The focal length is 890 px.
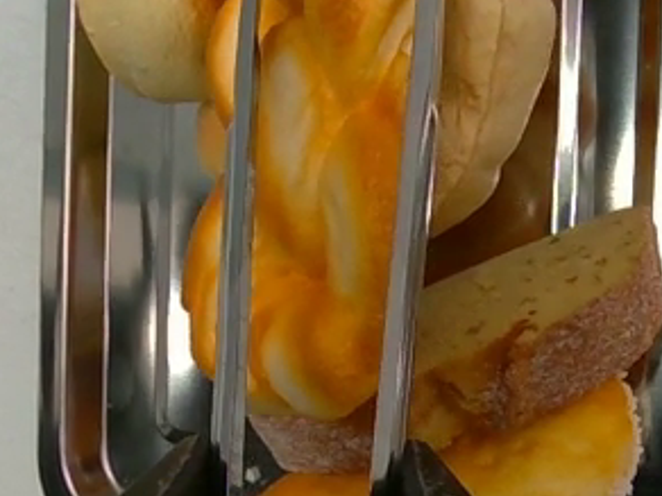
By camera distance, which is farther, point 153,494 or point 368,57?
point 368,57

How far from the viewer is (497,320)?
188 mm

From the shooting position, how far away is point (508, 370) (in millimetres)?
190

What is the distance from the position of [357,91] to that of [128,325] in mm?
175

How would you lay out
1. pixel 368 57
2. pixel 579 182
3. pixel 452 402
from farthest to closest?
pixel 579 182, pixel 452 402, pixel 368 57

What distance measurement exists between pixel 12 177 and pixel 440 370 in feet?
0.664

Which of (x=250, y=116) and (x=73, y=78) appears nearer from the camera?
(x=250, y=116)

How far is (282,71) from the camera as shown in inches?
6.31

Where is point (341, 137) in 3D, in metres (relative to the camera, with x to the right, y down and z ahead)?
(0.002, -0.018, 0.155)

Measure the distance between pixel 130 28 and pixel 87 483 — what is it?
0.512 ft

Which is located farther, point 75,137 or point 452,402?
point 75,137

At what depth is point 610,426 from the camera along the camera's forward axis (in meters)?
0.202

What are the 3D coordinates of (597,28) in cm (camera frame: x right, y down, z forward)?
(7.4, -6.0, 25.4)

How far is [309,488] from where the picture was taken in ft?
0.719

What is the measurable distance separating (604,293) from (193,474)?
0.348ft

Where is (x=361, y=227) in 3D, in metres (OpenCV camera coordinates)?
(0.005, -0.003, 0.153)

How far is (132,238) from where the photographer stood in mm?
306

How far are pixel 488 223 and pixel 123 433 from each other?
0.472 ft

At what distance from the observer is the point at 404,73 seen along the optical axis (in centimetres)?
15.5

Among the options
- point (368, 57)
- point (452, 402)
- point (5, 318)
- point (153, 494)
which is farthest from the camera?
point (5, 318)

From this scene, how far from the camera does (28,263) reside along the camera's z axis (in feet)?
1.061

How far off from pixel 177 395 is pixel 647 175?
162mm

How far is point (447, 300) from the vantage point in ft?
0.639
